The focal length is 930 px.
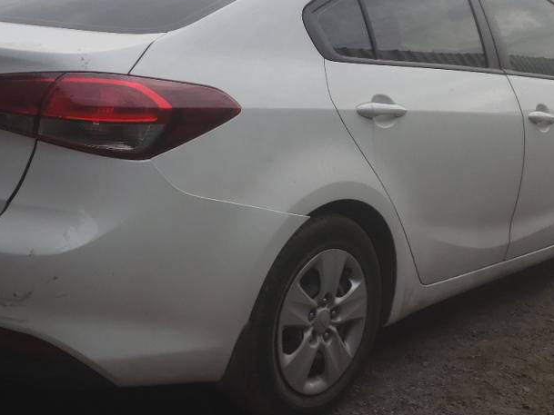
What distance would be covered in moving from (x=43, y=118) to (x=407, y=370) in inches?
72.1

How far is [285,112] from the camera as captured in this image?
2.75 metres

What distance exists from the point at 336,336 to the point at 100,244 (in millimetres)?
1013

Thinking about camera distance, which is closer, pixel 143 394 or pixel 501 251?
pixel 143 394

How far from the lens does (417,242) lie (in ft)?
11.0

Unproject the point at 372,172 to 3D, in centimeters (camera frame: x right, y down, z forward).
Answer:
(31, -11, 305)

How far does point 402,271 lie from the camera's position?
3.32 metres

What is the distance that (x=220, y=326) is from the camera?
2.62 m

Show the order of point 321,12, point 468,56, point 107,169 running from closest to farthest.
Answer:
point 107,169 < point 321,12 < point 468,56

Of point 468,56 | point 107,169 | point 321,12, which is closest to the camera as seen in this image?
point 107,169

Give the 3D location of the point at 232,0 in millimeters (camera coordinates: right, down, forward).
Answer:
(-139, -644, 2856)

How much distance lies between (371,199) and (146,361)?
0.96m

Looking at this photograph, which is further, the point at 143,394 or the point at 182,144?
the point at 143,394

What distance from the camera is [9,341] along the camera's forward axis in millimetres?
2400

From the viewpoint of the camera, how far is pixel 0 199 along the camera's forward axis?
95.3 inches

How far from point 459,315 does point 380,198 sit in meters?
1.33

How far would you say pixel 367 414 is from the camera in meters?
3.17

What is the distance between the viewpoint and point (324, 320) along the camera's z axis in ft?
9.86

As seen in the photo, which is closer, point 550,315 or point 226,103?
point 226,103

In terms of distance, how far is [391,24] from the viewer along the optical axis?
3334 mm

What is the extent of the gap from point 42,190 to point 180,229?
0.38m

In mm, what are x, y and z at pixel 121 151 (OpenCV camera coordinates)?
(-401, -146, 2372)

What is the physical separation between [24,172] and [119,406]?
1.04 metres
